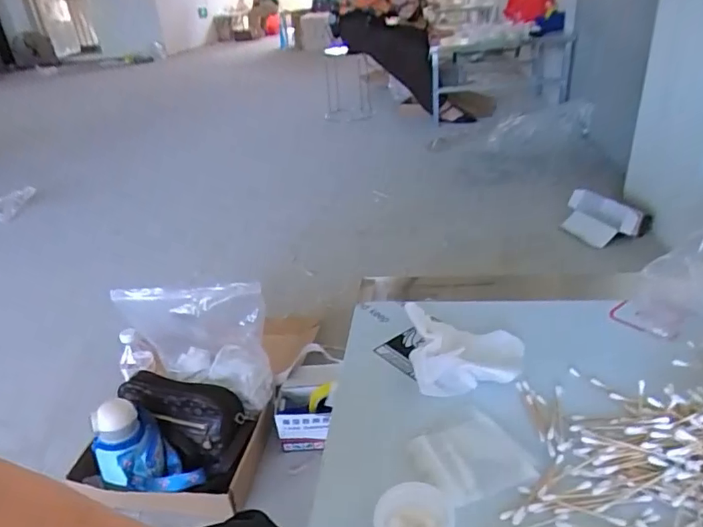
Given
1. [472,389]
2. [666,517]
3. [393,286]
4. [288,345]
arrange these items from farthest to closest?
[288,345] → [393,286] → [472,389] → [666,517]

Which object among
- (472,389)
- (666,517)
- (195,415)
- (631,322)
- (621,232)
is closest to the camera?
(666,517)

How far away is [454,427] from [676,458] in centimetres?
16.8

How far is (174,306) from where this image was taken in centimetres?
95.4

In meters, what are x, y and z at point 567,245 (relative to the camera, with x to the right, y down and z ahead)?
(0.693, -0.059, 1.656)

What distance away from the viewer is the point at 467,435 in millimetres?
445

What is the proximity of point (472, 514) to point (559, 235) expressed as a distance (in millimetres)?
1467

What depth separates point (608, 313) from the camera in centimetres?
57.9

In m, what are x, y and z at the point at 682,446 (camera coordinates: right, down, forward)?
(0.251, 0.139, 0.392)

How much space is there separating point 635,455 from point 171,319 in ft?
2.73

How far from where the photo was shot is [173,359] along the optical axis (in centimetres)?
105.6

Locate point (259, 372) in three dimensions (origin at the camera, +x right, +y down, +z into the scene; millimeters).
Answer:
(-181, 214, 1018)

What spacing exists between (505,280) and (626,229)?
117.9 centimetres

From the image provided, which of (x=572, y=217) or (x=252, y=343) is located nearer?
(x=252, y=343)

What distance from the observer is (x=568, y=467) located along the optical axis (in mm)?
405

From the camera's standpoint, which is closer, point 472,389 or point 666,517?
point 666,517

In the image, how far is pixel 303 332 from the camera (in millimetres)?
1344

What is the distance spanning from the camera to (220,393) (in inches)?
38.85

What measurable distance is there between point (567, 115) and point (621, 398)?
2181mm

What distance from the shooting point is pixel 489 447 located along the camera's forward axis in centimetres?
43.3

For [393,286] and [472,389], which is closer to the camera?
[472,389]

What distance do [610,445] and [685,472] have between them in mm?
51

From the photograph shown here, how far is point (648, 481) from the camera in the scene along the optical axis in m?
0.39
